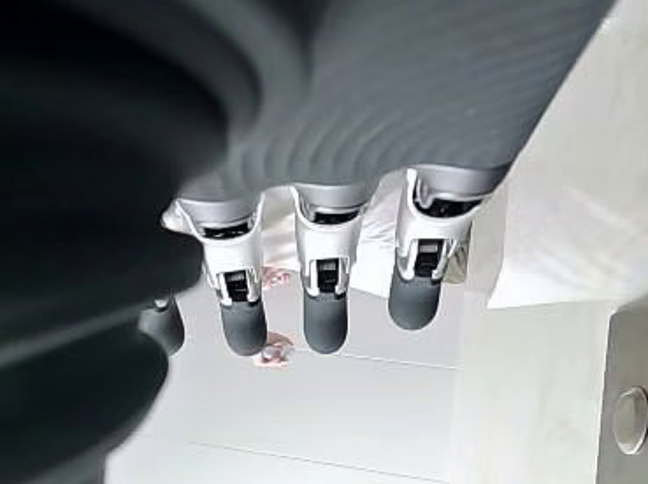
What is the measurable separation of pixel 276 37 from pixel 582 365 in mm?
379

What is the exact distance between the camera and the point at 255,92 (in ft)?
0.26

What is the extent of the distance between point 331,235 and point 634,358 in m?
0.23

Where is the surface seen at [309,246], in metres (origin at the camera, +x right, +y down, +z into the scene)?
(-0.004, 0.002, 0.164)

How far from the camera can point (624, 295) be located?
338mm

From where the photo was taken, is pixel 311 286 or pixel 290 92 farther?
pixel 311 286

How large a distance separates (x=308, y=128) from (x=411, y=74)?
1.9 centimetres

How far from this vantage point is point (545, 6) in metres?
0.08

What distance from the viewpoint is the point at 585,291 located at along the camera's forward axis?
0.40m

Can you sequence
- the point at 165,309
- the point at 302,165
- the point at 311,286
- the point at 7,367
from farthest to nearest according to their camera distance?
the point at 311,286
the point at 165,309
the point at 302,165
the point at 7,367

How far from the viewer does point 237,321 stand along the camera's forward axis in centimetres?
17.5

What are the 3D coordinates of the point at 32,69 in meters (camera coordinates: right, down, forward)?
(-0.026, -0.015, 0.050)

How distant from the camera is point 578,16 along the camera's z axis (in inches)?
3.16

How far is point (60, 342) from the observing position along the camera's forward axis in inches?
2.32

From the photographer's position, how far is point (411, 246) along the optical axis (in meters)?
0.17

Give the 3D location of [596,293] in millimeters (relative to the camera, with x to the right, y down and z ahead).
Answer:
(177, 36, 382)

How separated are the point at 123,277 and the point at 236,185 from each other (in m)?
0.05

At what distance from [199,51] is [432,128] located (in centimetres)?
4.7

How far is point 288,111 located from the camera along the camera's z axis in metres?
0.09

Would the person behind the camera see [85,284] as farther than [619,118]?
No

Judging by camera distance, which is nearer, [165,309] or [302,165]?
[302,165]

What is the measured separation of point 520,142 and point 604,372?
26.8cm

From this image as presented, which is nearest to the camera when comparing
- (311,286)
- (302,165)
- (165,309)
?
(302,165)
